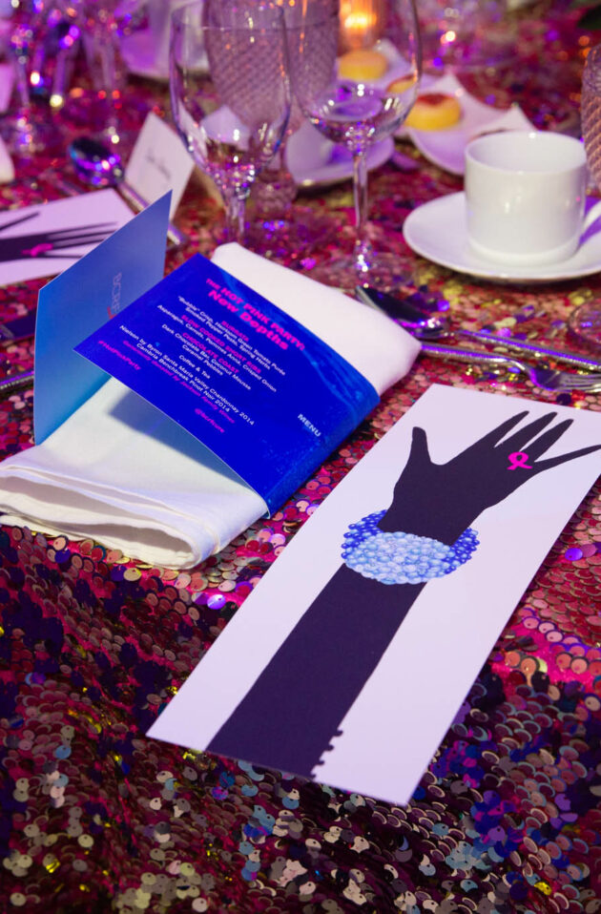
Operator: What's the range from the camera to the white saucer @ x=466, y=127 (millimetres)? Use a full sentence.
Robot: Relative to the camera, the white saucer @ x=466, y=127 sits at a depth of 1227 millimetres.
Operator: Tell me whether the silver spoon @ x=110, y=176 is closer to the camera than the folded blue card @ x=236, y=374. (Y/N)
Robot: N
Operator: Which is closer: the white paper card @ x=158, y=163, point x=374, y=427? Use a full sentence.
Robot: Depth-wise, of the white paper card @ x=158, y=163 and point x=374, y=427, the nearer is point x=374, y=427.
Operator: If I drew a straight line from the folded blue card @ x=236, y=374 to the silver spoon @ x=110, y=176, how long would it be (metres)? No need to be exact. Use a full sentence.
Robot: Measured in 3D, the distance from the folded blue card @ x=236, y=374 to the silver spoon @ x=110, y=176 is 0.38 metres.
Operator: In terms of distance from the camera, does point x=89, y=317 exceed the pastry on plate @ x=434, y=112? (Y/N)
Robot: N
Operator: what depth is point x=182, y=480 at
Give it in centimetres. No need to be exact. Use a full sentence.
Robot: The distance between the lens and point x=182, y=480 is 82 centimetres.
